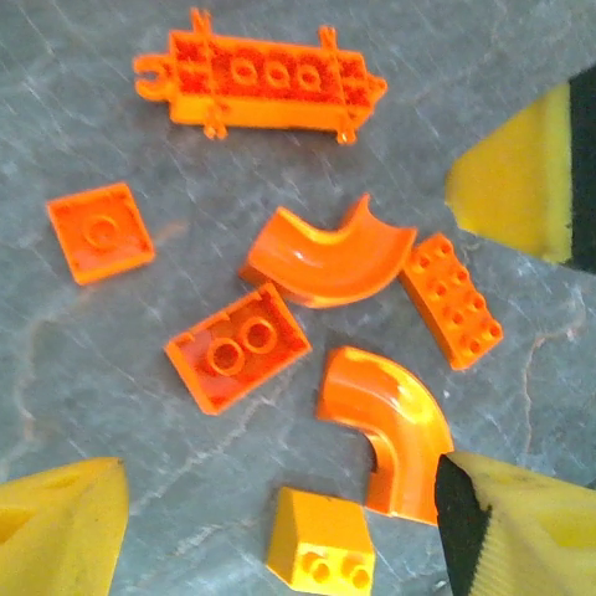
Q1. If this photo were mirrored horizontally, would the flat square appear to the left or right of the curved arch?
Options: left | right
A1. right

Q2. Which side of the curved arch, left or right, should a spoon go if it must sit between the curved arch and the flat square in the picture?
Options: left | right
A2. left

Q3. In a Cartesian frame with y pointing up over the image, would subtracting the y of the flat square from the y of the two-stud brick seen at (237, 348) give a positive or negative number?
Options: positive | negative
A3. negative

